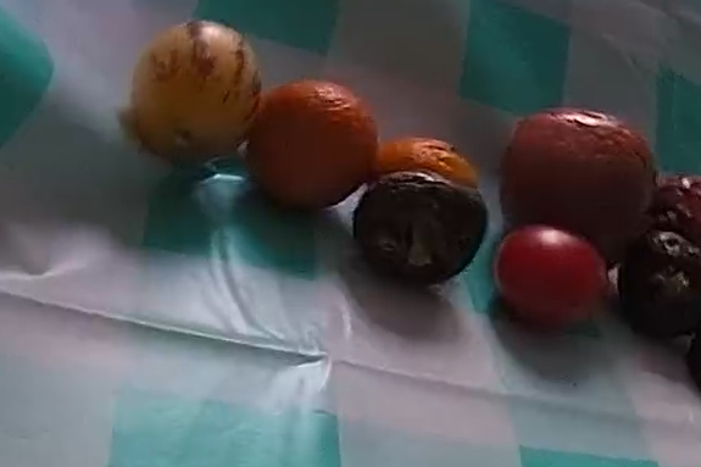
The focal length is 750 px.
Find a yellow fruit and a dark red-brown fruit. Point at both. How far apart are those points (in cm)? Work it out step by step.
Yellow fruit: at (193, 85), depth ≈ 22.3 cm
Dark red-brown fruit: at (579, 173), depth ≈ 25.7 cm
Gap in the image plane ≈ 13.4 cm
Depth gap = 25.7 − 22.3 = 3.4 cm
Straight-line distance = √(gap in the image plane² + depth gap²) = √(13.4² + 3.4²) = 13.8 cm
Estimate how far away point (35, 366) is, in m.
0.176
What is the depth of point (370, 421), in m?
0.201
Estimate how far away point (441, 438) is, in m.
0.204
